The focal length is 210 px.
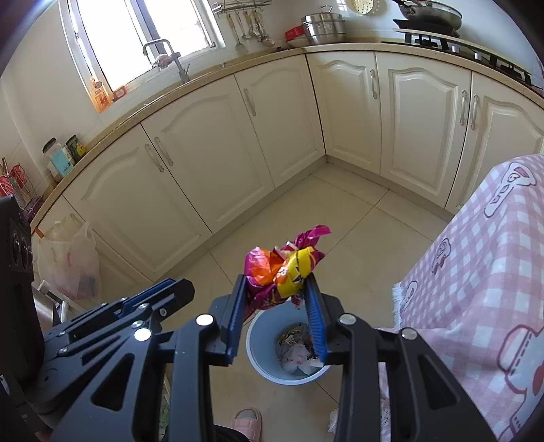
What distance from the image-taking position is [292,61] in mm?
807

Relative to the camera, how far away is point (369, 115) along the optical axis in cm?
83.1

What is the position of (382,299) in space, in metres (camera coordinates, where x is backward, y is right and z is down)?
(-0.712, 0.425, 0.281)

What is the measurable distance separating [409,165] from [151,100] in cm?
150.2

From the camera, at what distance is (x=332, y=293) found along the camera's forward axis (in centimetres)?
79.7

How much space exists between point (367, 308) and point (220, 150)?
897 millimetres

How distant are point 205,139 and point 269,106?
1.147ft

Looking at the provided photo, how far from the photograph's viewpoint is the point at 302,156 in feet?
3.93

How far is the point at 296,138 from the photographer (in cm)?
109.3

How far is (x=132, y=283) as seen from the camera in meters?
0.89

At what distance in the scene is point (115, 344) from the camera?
61mm

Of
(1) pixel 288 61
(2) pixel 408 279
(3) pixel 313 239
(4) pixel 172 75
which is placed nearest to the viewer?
(3) pixel 313 239

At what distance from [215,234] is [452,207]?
1.23 meters

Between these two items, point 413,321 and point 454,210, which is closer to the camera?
point 413,321

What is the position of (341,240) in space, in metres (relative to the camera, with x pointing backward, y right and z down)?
(-0.945, 0.312, 0.061)

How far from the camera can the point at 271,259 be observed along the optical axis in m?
0.12

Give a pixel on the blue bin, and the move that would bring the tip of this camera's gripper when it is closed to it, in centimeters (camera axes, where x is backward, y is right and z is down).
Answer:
(287,353), offset (-51.1, 4.4, 40.3)

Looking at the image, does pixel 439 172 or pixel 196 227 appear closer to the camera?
pixel 439 172
